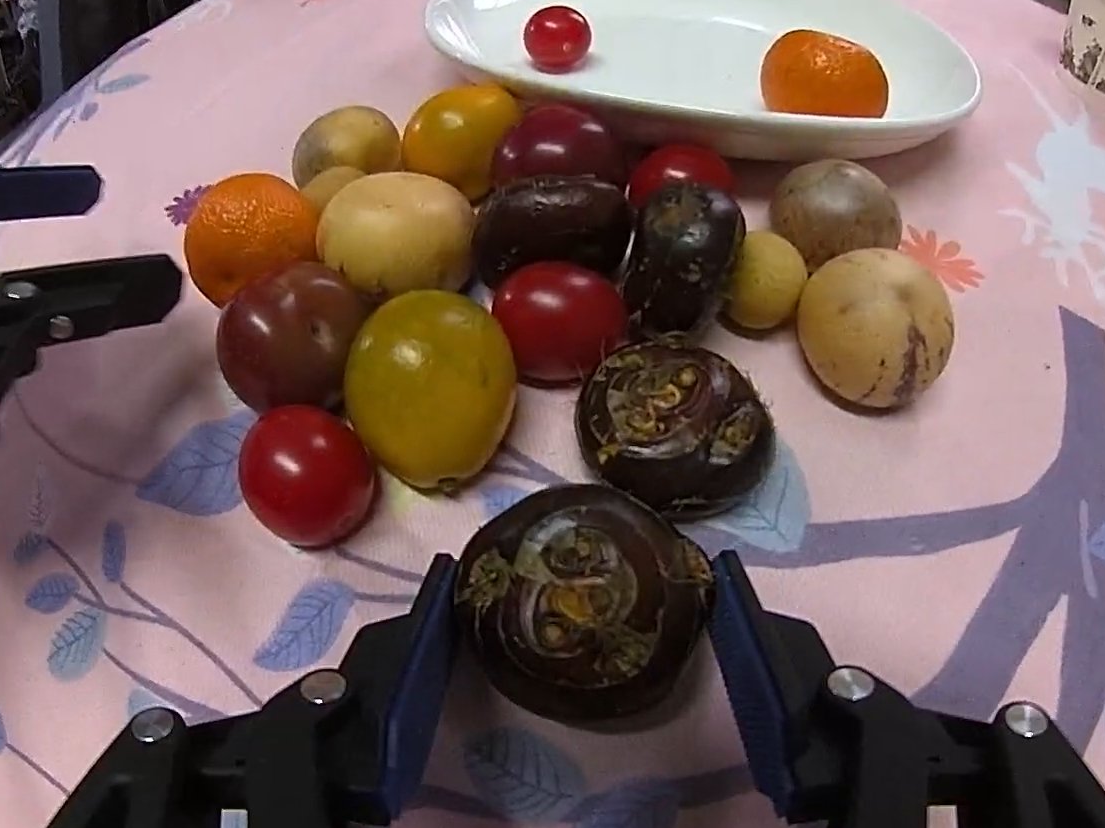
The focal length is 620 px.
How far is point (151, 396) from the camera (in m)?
0.15
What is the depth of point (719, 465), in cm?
12.0
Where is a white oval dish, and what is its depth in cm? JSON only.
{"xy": [684, 19], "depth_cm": 27.3}
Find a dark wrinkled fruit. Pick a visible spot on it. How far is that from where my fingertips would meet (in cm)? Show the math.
Where the fingertips would meet: pixel (595, 583), depth ≈ 12.9 cm
Dark wrinkled fruit: pixel (584, 601), depth ≈ 10.0 cm
Ahead = object depth − fingertip depth = 10.0 − 12.9 = -2.9 cm
Right of the fingertips ≈ -0.2 cm
Down from the fingertips ≈ -0.5 cm
Total distance = √(ahead² + right² + down²) = √((-2.9)² + (-0.2)² + (-0.5)²) = 2.9 cm
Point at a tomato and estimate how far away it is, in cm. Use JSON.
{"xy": [306, 475], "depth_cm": 11.6}
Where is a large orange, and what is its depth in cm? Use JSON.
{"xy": [250, 227], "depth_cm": 14.5}
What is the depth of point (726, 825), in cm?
9.7
